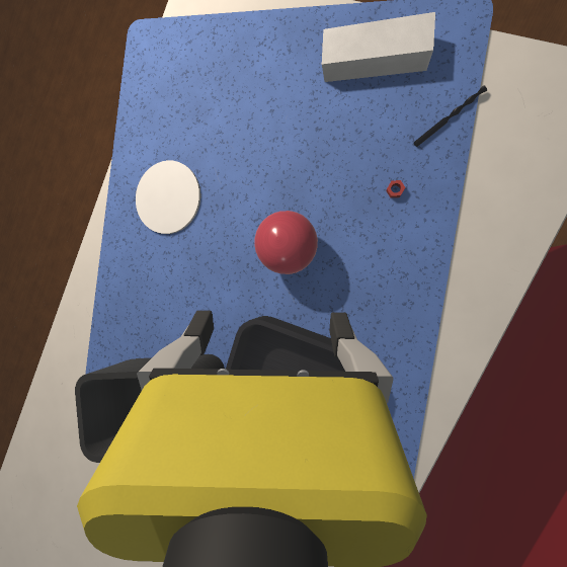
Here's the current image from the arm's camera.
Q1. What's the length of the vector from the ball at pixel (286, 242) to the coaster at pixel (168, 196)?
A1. Somewhere around 19.6cm.

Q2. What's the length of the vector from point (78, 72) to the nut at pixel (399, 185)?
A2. Somewhere around 160.6cm.

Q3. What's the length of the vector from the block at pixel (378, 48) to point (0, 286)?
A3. Somewhere around 180.7cm.

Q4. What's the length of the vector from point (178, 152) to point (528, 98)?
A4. Somewhere around 38.8cm.

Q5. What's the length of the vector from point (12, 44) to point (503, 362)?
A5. Somewhere around 232.7cm.

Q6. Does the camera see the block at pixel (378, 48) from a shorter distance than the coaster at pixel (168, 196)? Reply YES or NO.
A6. YES

